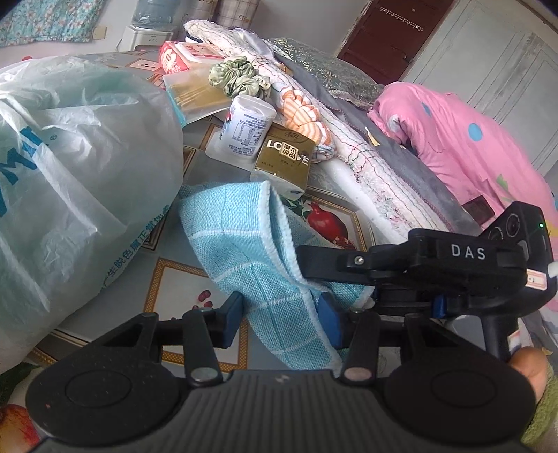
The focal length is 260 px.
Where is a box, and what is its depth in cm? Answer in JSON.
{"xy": [283, 159], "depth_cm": 24.5}
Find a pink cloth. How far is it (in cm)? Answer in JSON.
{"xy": [469, 151], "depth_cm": 56.0}
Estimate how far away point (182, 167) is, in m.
0.157
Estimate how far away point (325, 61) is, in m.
0.603
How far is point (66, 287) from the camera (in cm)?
8.5
